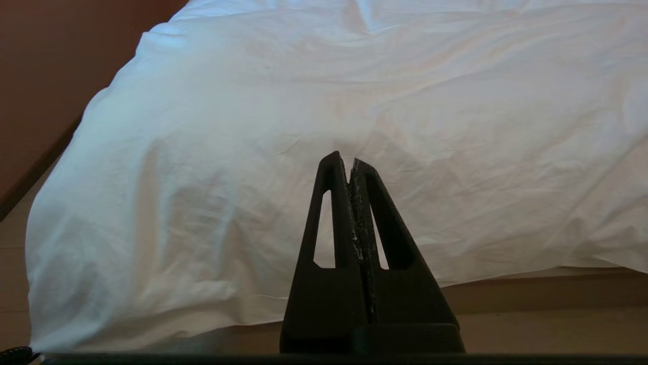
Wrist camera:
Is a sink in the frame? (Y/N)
N
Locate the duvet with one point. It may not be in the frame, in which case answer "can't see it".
[354, 101]
